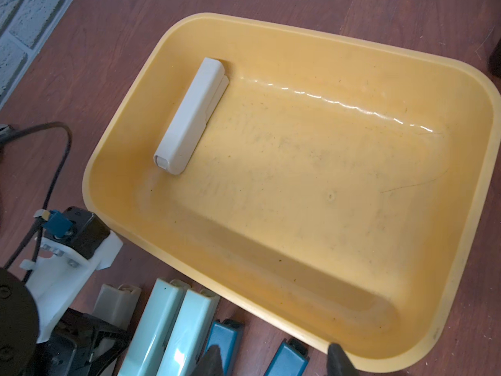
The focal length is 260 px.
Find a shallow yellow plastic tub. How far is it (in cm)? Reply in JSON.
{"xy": [317, 213], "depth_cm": 27.8}
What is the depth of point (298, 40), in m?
0.275
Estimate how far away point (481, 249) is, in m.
0.243
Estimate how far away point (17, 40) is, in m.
0.493
